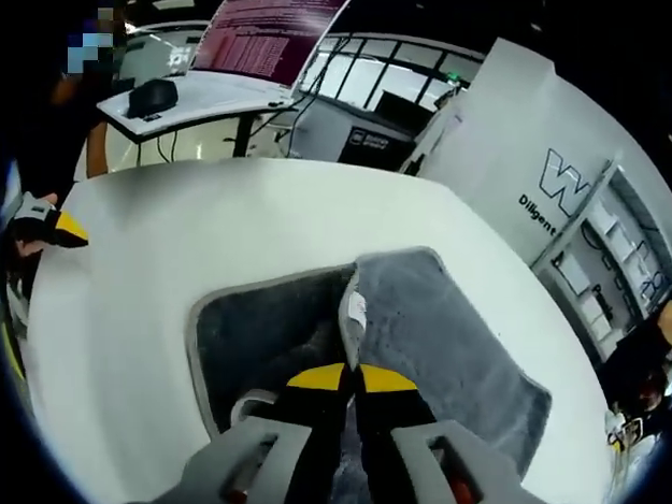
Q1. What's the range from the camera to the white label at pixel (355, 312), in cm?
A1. Roughly 15.2 cm from the viewpoint.

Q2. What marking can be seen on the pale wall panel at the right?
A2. It has a large outlined letter W in blue with the word "Diligent" in dark letters below it.

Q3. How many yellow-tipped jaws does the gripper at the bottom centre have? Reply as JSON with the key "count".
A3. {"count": 2}

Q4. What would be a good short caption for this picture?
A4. Robot gripper handling cloth on a table

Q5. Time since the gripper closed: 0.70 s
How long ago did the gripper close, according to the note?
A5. 0.70 s

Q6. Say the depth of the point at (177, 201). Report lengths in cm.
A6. 25.1 cm.

